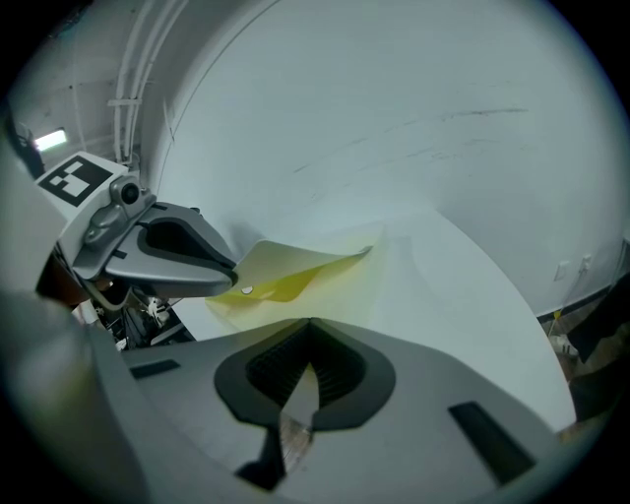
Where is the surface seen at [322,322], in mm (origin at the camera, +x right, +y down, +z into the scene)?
(6, 54, 102)

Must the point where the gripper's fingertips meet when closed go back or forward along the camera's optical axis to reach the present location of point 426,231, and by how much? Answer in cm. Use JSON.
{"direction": "forward", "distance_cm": 22.4}

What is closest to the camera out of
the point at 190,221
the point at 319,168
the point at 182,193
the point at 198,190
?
the point at 190,221

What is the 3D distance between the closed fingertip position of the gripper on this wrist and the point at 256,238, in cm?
92.4

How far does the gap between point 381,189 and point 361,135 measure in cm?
21.2

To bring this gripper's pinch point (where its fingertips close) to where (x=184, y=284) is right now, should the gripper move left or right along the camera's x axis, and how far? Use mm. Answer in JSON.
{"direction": "left", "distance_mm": 85}

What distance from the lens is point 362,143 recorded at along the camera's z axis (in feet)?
1.505

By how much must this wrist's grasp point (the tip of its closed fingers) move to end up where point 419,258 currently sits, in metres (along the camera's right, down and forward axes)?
(0.213, -0.033, 0.146)

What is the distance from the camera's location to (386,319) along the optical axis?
0.173 metres

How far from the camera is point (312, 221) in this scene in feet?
2.293

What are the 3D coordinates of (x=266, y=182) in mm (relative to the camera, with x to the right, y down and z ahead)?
(-248, -343, 720)

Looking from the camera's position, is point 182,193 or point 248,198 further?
point 182,193

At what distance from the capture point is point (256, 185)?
0.757 meters

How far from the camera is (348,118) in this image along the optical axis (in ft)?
1.428

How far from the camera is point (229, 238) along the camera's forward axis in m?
1.104

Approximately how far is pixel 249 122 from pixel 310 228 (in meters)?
0.657

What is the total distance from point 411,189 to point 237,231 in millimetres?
1068

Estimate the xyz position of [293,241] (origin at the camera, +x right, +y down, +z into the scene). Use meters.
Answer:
(-0.101, -0.034, 0.748)

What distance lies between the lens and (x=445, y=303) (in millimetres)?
147

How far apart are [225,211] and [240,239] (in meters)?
0.239

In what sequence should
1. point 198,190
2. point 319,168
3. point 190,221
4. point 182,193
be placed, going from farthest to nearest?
point 182,193, point 198,190, point 319,168, point 190,221

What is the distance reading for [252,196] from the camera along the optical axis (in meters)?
0.803

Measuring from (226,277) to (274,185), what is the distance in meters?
0.703

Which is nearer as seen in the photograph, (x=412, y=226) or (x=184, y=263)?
(x=184, y=263)

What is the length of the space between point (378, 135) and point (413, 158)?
0.484 ft

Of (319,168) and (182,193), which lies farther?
(182,193)

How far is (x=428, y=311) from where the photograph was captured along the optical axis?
152mm
